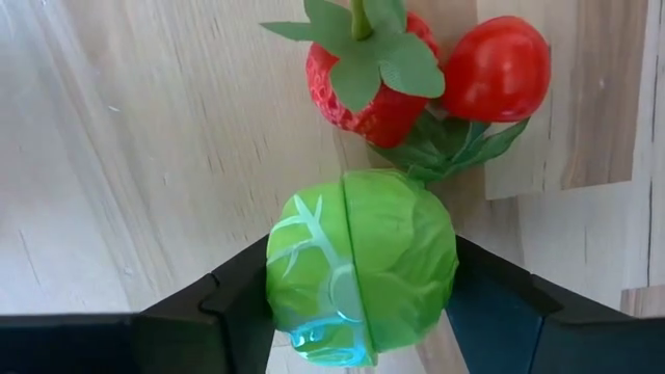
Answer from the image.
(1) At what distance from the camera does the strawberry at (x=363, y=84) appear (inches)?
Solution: Estimated at 2.9 inches.
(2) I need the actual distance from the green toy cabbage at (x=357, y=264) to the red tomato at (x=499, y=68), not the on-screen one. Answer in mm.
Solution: My estimate is 56 millimeters.
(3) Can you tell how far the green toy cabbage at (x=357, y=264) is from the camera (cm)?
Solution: The camera is 7.1 centimeters from the green toy cabbage at (x=357, y=264).
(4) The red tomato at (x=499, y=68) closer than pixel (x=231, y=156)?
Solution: yes
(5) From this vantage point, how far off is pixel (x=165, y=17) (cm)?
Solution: I'd estimate 9.6 centimeters.
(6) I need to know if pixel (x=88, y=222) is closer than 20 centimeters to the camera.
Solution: yes
